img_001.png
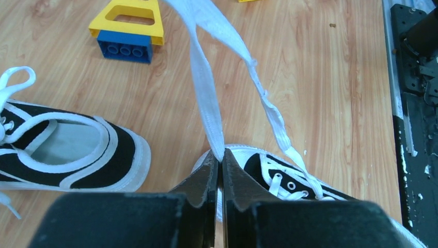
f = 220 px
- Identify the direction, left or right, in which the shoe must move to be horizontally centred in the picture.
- Right
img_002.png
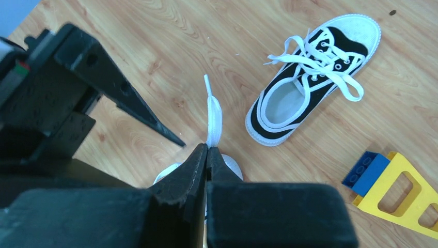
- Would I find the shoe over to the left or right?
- Right
